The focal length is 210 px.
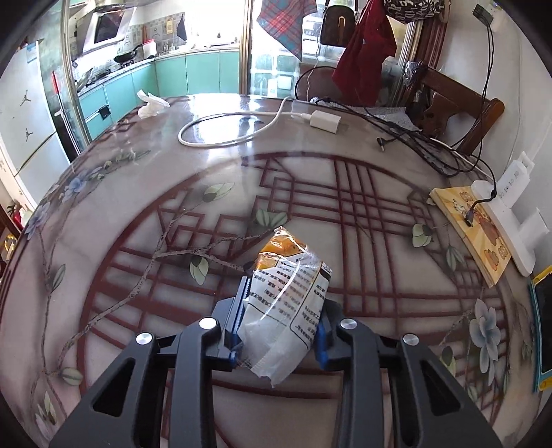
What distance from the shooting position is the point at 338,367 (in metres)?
0.07

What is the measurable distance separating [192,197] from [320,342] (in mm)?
165

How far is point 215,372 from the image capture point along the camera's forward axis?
0.10 metres

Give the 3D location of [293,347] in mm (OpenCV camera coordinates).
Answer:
(7, 47, 77)

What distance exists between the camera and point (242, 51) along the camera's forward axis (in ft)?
2.06

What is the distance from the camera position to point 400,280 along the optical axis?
15.0cm

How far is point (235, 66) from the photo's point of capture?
5.593 feet

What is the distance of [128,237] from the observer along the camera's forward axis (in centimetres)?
15.3

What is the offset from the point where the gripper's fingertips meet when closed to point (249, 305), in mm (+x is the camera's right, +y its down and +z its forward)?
(-12, -6, -44)

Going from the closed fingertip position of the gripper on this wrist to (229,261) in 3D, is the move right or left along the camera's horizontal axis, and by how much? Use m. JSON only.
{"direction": "left", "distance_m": 0.035}

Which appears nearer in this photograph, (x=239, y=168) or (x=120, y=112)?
(x=239, y=168)

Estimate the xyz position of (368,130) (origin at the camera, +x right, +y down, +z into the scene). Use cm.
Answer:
(16.1, -17.8, 31.5)

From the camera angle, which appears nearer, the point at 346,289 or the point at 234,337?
the point at 234,337

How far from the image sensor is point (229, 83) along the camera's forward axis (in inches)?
73.55

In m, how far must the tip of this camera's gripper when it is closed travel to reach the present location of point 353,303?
0.06

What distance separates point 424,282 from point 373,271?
54 mm

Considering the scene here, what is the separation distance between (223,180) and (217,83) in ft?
7.82

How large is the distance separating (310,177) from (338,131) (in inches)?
5.66

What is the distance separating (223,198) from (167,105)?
29.6cm

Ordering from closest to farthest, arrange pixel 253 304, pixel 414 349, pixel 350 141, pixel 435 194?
pixel 414 349 < pixel 253 304 < pixel 435 194 < pixel 350 141

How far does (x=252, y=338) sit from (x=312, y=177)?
177 mm

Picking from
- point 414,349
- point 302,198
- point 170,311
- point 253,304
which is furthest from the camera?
point 302,198

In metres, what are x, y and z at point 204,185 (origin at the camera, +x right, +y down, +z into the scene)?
(-0.070, -0.045, 0.196)

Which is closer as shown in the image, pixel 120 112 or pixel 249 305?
pixel 249 305

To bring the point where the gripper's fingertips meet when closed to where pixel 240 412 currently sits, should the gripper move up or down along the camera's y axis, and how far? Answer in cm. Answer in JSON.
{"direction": "down", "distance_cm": 6.9}

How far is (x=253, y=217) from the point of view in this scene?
176 millimetres

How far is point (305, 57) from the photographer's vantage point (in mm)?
620
